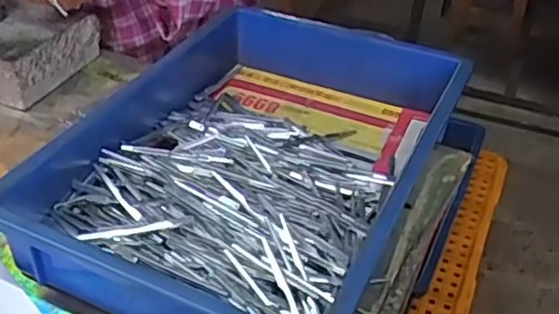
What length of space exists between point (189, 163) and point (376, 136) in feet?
0.679

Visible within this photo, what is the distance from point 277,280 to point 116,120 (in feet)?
0.837

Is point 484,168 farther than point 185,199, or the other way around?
point 484,168

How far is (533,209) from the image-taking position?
1.352 meters

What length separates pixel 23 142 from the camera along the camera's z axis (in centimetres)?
66.4

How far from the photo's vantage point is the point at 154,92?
2.253ft

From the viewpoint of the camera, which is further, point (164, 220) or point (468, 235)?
point (468, 235)

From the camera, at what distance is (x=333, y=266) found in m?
0.505

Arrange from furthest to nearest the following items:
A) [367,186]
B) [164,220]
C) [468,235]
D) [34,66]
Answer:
[468,235], [34,66], [367,186], [164,220]

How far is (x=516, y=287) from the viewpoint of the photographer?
123.2 centimetres

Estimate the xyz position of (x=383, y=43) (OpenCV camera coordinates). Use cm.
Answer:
(10.8, -12.0, 70.8)

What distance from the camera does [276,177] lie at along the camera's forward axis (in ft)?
1.927

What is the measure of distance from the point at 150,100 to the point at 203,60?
3.95 inches

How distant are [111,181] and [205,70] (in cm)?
22.8

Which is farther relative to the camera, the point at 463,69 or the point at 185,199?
the point at 463,69

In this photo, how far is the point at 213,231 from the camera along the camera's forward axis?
0.519m

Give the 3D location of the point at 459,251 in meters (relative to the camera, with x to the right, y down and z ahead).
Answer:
(0.259, 0.138, 0.971)

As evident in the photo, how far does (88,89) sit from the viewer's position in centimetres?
75.5

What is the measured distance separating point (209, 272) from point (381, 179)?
0.210 m

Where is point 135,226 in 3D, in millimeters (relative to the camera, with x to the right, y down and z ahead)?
(-118, 57, 527)

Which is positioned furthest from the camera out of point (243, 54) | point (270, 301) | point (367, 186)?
point (243, 54)

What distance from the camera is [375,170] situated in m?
0.633

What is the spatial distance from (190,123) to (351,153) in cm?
16.5
